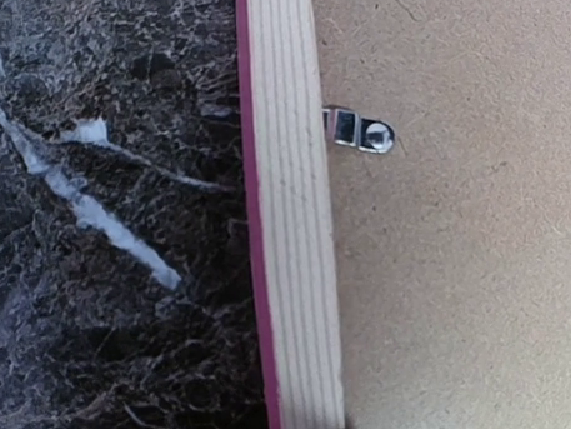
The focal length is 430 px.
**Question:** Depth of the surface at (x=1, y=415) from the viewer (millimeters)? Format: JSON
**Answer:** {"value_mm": 86}

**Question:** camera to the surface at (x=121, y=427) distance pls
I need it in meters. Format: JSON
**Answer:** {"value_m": 0.093}

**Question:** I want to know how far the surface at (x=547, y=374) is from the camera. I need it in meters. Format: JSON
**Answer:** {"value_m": 0.111}

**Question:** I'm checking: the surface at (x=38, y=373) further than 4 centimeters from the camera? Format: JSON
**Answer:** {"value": true}

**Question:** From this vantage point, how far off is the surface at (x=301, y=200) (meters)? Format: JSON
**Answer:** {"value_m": 0.087}

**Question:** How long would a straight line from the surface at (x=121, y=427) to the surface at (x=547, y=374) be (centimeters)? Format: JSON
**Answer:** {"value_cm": 12.5}

